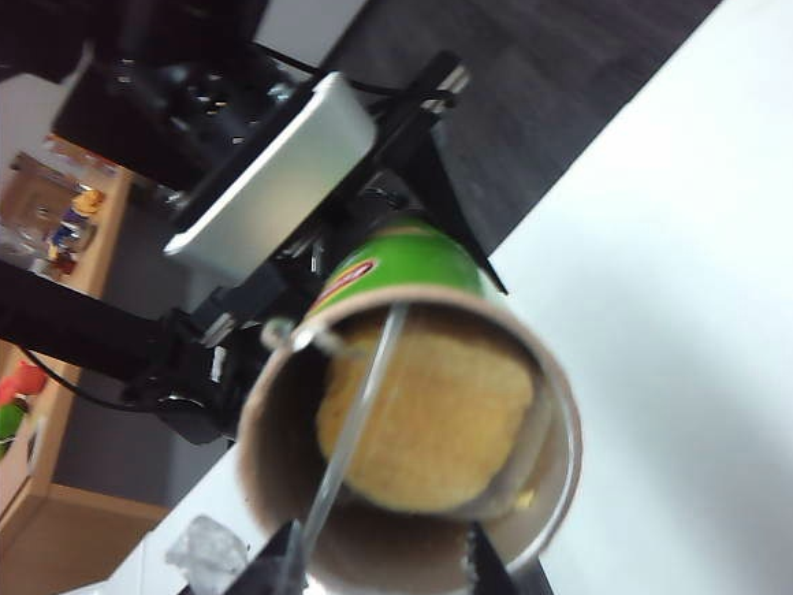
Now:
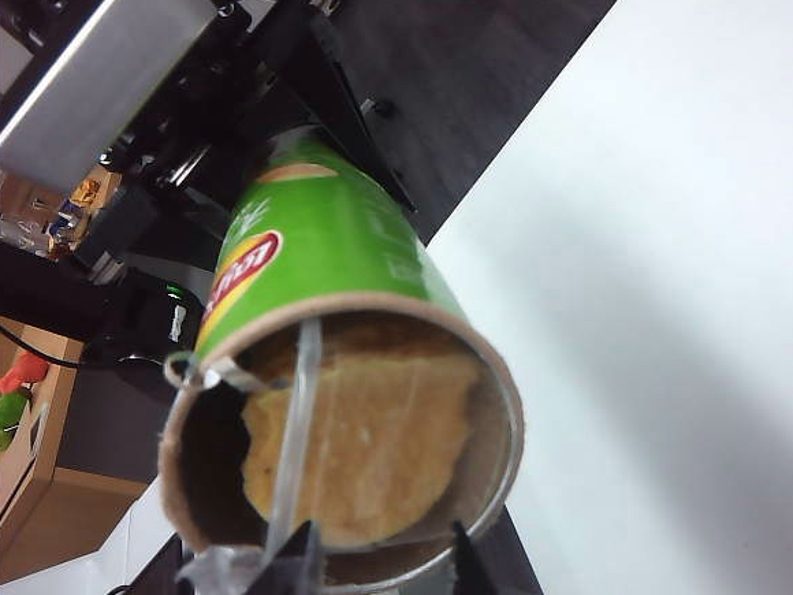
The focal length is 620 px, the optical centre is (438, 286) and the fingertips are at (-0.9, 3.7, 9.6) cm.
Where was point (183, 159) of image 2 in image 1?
[302, 235]
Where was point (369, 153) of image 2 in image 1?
[460, 225]
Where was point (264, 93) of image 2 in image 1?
[374, 180]
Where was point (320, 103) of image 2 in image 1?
[425, 190]
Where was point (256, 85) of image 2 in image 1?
[371, 175]
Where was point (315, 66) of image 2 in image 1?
[426, 162]
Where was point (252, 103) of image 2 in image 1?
[365, 189]
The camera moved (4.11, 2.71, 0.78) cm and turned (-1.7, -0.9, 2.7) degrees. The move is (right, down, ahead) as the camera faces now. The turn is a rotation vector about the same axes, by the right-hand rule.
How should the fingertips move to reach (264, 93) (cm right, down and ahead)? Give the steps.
Match in image 1: (374, 180)
Lens distortion: small
With the camera's turn undone = (374, 180) rotated by (1.7, 0.9, -2.7) degrees = (378, 164)
Shift in x = 378 - 264 = 114 px
Pixels from centre = 378 - 438 = -60 px
Depth = (focal length * move right - pixels from centre * move ahead) / shift = (620 * 4.11 - (-60) * 0.78) / 114 = (2548.2 - (-46.8)) / 114 = 2595 / 114 = 22.8 cm
Right of the camera = (x - centre x) * depth / focal length = (264 - 438) * 22.8 / 620 = -6.4 cm
Down from the camera = (y - centre y) * depth / focal length = (93 - 286) * 22.8 / 620 = -7.1 cm
Offset = (right, down, depth) - fingertips = (-6.4, -7.1, 22.8) - (-0.9, 3.7, 9.6) = (-5.5, -10.8, 13.2) cm
Between the fingers? no
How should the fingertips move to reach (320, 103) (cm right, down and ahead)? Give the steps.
Match in image 1: (425, 190)
Lens distortion: small
With the camera's turn undone = (425, 190) rotated by (1.7, 0.9, -2.7) degrees = (430, 172)
Shift in x = 430 - 320 = 110 px
Pixels from centre = 430 - 438 = -8 px
Depth = (focal length * move right - pixels from centre * move ahead) / shift = (620 * 4.11 - (-8) * 0.78) / 110 = (2548.2 - (-6.24)) / 110 = 2554.44 / 110 = 23.2 cm
Right of the camera = (x - centre x) * depth / focal length = (320 - 438) * 23.2 / 620 = -4.4 cm
Down from the camera = (y - centre y) * depth / focal length = (103 - 286) * 23.2 / 620 = -6.8 cm
Offset = (right, down, depth) - fingertips = (-4.4, -6.8, 23.2) - (-0.9, 3.7, 9.6) = (-3.5, -10.5, 13.6) cm
Between the fingers? no
